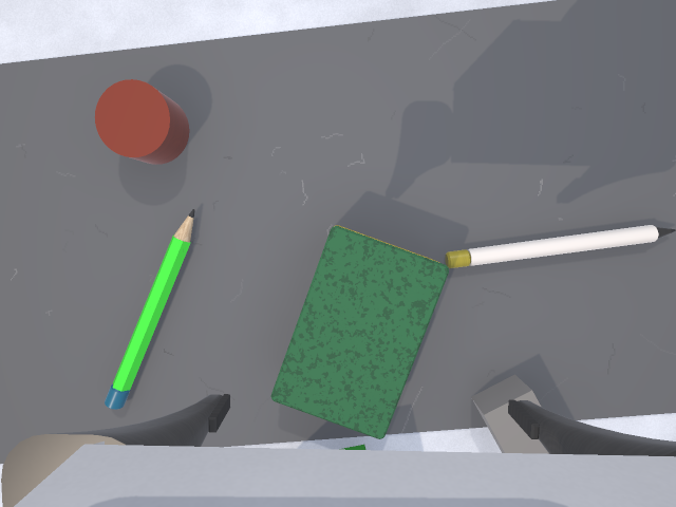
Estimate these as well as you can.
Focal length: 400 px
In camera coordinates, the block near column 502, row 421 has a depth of 19.9 cm.
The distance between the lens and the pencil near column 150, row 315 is 20.8 cm.
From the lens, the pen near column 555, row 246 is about 20.3 cm away.
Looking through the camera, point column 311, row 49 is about 20.5 cm away.
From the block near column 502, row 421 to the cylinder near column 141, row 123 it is 22.4 cm.
